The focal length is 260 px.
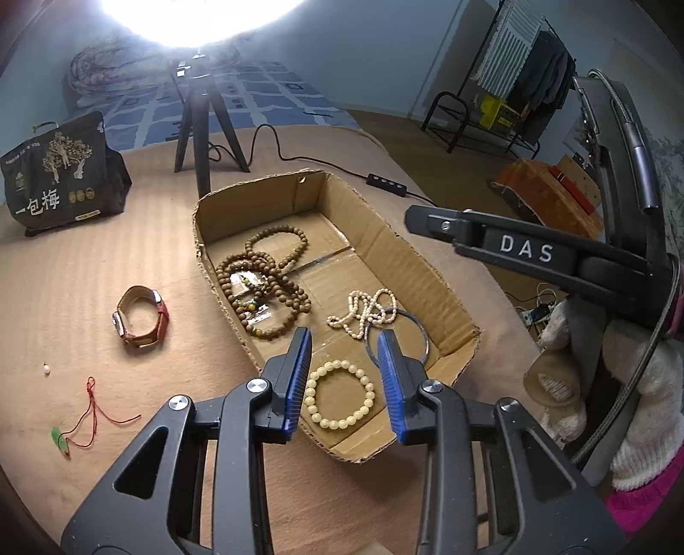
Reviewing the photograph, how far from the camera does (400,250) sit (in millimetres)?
267

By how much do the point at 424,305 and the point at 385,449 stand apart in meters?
0.148

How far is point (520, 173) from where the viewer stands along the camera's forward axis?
1.216 m

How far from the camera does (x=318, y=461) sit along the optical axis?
172 mm

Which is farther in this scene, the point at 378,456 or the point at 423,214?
the point at 378,456

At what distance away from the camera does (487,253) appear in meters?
0.091

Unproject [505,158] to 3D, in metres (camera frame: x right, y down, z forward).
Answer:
(1.625, -1.113, 2.094)

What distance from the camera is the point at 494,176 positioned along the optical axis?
5.266 feet

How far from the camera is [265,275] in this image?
0.824ft

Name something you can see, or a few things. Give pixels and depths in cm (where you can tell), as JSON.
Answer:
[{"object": "white pearl strand", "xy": [363, 312]}, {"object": "thin metal bangle", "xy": [415, 328]}, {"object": "red-strapped watch", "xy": [141, 316], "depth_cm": 20.0}, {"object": "cream bead bracelet", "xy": [340, 394]}, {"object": "small white bead", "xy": [45, 369]}, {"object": "green pendant", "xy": [86, 413]}]

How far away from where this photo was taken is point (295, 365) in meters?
0.088

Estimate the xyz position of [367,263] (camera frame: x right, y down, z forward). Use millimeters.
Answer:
(29, -7, 304)

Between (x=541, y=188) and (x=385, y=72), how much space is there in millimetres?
1280

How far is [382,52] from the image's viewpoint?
4.276 ft

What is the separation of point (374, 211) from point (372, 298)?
0.092 metres

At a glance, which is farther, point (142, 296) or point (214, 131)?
point (214, 131)

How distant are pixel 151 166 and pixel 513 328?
625 mm

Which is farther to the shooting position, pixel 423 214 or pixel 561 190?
pixel 561 190
